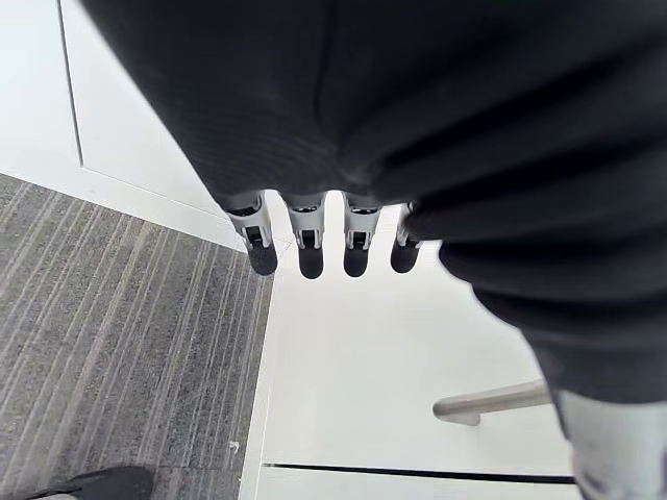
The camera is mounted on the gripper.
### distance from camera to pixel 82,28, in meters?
0.357 m

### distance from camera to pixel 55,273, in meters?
0.525 m

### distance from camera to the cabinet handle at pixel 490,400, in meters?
0.193 m

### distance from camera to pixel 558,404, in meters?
0.073 m

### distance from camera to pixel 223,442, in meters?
0.547 m

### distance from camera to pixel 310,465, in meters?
0.400 m

